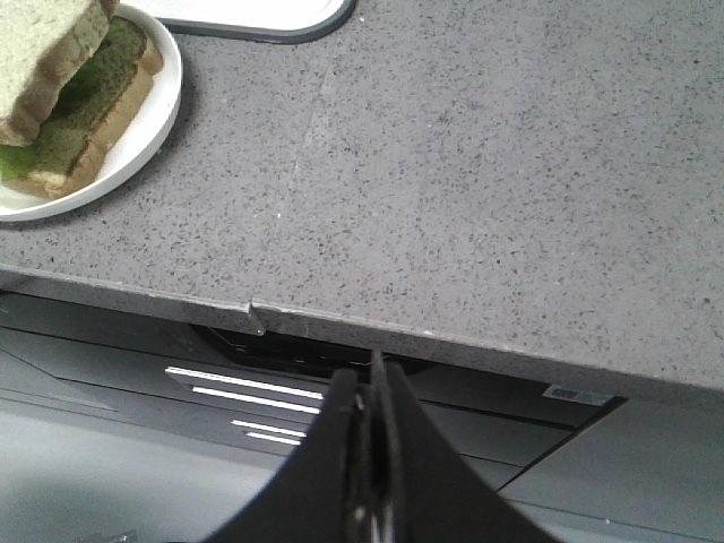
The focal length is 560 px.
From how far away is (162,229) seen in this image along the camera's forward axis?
1.064 feet

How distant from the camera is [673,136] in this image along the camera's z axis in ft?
1.090

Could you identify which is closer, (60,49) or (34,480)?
(60,49)

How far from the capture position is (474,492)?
0.231 feet

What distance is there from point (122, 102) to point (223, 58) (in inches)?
3.09

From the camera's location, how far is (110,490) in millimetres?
1112

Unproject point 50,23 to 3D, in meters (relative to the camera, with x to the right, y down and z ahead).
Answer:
(-0.169, -0.129, 0.308)

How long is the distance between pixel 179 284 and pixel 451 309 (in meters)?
0.148

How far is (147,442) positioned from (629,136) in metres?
1.103

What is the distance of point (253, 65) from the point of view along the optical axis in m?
0.384

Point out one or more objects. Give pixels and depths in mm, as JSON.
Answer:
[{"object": "sandwich", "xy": [57, 78], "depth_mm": 302}]

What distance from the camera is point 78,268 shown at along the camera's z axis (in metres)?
0.315

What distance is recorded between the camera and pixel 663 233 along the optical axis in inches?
11.90

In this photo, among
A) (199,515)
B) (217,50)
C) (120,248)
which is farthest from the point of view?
(199,515)

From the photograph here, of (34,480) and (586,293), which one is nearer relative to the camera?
(586,293)

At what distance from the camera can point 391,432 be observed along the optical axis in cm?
8.6

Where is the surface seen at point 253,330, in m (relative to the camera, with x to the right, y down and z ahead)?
(-0.060, 0.041, 0.318)

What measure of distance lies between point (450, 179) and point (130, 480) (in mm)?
1056
